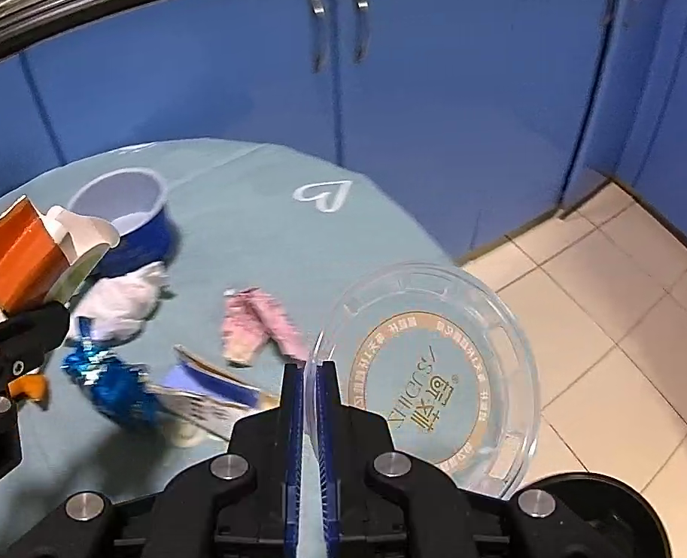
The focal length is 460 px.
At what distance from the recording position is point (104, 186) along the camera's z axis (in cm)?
33.8

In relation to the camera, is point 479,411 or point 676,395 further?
point 676,395

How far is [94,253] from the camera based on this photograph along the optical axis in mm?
153

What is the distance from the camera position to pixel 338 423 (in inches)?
3.75

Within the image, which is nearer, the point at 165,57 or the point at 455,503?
the point at 455,503

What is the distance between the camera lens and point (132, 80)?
44.2 centimetres

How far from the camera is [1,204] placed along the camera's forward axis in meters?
0.406

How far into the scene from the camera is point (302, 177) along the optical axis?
1.354ft

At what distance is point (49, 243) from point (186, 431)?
15.9cm

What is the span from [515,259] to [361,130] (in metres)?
0.666

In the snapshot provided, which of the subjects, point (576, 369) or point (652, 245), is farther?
point (652, 245)

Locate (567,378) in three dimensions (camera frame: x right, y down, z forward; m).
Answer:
(0.500, 0.223, 0.926)

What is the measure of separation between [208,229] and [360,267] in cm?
13.1

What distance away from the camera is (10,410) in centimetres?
8.8

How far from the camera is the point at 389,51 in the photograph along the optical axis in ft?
1.964

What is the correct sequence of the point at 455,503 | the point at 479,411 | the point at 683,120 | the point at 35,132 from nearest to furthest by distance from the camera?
the point at 455,503 → the point at 479,411 → the point at 35,132 → the point at 683,120

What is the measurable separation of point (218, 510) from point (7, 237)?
0.429 ft

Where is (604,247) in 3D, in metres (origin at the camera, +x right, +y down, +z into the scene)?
(0.763, -0.085, 1.193)

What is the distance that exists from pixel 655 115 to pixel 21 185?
153.7cm

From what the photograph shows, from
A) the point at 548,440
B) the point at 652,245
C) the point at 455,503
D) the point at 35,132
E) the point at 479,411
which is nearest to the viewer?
the point at 455,503

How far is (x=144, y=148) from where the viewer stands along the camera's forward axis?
45.8 centimetres

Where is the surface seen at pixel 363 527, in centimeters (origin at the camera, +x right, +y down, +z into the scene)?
(0.4, 4.1, 6.9)

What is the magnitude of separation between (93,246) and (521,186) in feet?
3.495
